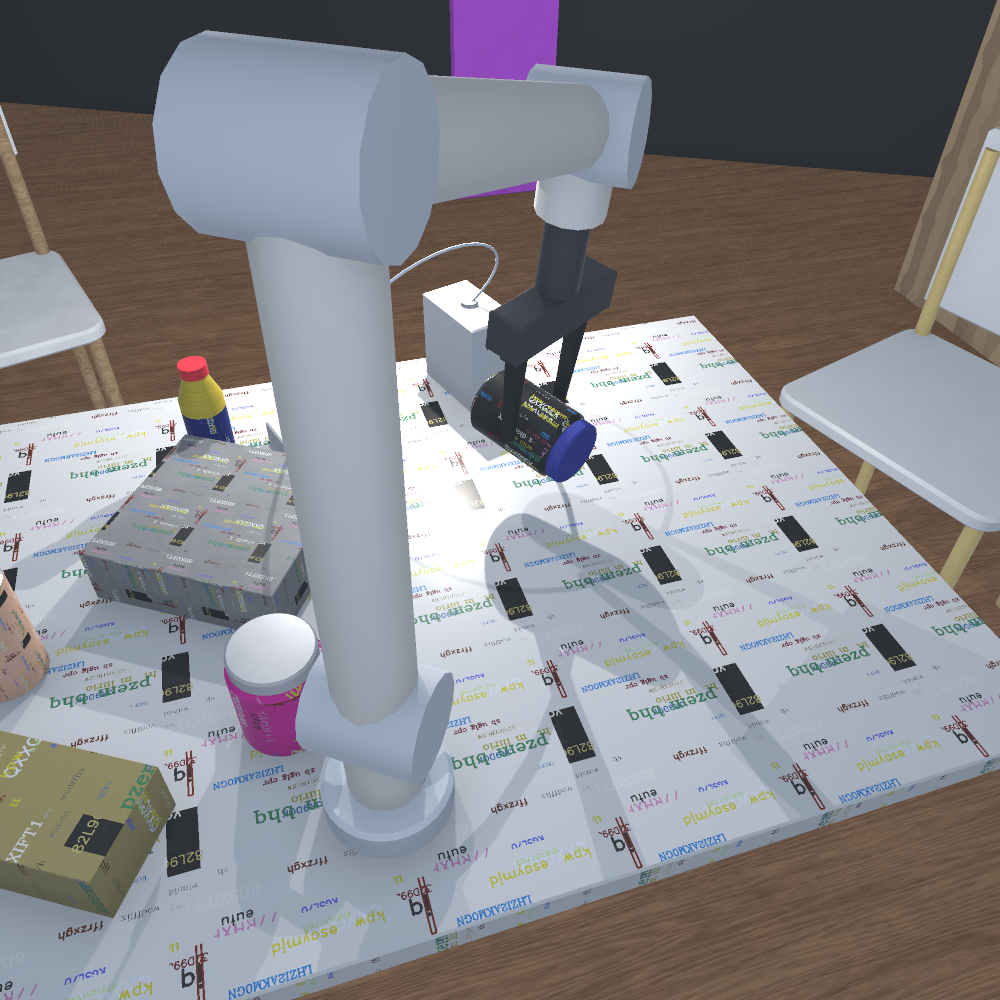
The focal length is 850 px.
- Work out how far the box at (205,538) is from the camera's viewpoint. Use millimetres. Number only.
= 815
- Measure the straight-line distance from the box at (205,538) to the bottle at (202,402). Use millimetres. Number only.
= 176
- Range to the jar at (270,678) in millimetres? Number only.
= 650
